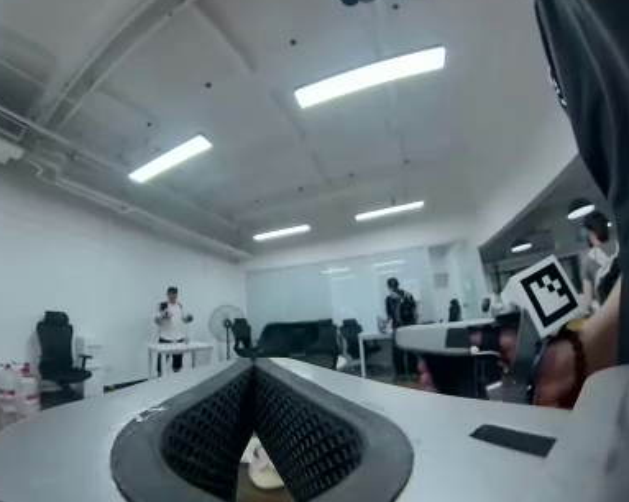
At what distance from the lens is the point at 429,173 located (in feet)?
16.101

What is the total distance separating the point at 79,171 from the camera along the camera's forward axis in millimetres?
2442

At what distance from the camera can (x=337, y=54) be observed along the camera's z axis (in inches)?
92.20

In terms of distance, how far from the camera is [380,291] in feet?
17.660

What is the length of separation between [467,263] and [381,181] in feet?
8.439

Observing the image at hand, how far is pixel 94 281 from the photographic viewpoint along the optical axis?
8.862 ft

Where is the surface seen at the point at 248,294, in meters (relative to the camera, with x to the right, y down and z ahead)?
(-1.638, 1.132, 6.132)

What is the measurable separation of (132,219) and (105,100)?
6.879 ft

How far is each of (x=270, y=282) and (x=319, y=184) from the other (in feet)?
8.765

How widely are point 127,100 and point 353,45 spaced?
9.034 ft

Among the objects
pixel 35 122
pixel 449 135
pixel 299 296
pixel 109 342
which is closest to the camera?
pixel 35 122

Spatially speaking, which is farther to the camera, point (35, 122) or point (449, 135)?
point (449, 135)

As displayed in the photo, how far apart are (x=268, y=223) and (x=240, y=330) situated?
8.959ft

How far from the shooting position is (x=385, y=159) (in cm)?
458.8

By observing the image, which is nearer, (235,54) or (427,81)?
(235,54)

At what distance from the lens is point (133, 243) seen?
11.408 ft

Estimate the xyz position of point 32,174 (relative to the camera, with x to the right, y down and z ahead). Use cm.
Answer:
(-361.8, -100.5, 182.7)

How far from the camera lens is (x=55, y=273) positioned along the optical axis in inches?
83.64

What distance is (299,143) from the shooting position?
3753 mm

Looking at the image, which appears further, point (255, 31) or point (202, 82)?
point (202, 82)

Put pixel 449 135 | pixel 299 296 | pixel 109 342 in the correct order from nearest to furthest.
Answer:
pixel 109 342 → pixel 449 135 → pixel 299 296

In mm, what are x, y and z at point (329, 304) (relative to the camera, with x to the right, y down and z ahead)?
(346, 1187, 5600)

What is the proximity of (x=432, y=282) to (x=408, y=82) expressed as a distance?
375.6 cm
